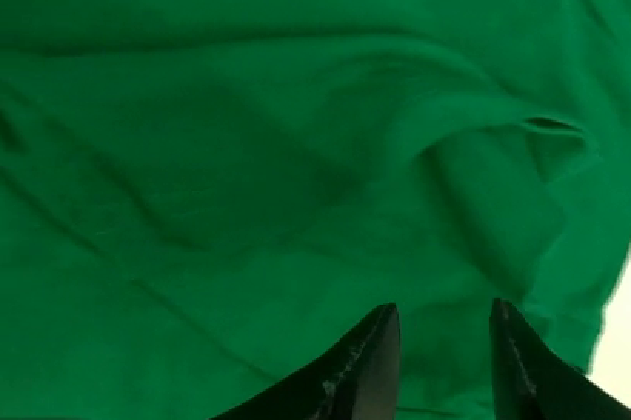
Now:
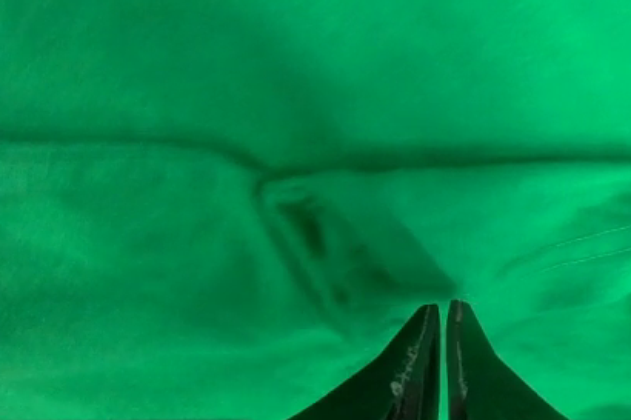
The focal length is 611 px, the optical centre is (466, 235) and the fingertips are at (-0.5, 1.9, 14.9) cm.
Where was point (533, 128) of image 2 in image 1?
[250, 8]
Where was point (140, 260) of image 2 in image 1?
out of view
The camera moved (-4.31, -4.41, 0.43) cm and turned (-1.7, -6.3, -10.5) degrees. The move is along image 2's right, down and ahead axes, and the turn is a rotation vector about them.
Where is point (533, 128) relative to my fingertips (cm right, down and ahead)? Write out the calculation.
Match in image 1: (250, 8)
Lens distortion: small
Without the rotation = (250, 8) rotated by (1.7, 6.3, 10.5) degrees = (366, -35)
Shift in x = 366 - 533 = -167 px
Pixels from centre = 366 - 466 = -100 px
Depth = (focal length * move right - pixels from centre * move ahead) / shift = (611 * (-4.31) - (-100) * 0.43) / (-167) = (-2633.41 - (-43)) / (-167) = -2590.41 / (-167) = 15.5 cm
Right of the camera = (x - centre x) * depth / focal length = (533 - 466) * 15.5 / 611 = 1.7 cm
Down from the camera = (y - centre y) * depth / focal length = (128 - 235) * 15.5 / 611 = -2.7 cm
Offset = (right, down, depth) - fingertips = (1.7, -2.7, 15.5) - (-0.5, 1.9, 14.9) = (2.2, -4.6, 0.6) cm
If I closed now, would that point be between the fingertips? no
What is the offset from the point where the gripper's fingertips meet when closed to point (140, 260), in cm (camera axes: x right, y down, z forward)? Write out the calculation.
Match in image 1: out of view, so can't triangulate
Depth: about 13.0 cm
Right of the camera = (x - centre x) * depth / focal length = (140 - 466) * 13.0 / 611 = -6.9 cm
Down from the camera = (y - centre y) * depth / focal length = (260 - 235) * 13.0 / 611 = 0.5 cm
Offset = (right, down, depth) - fingertips = (-6.9, 0.5, 13.0) - (-0.5, 1.9, 14.9) = (-6.4, -1.4, -1.9) cm
If I closed now, would that point be between the fingertips? no
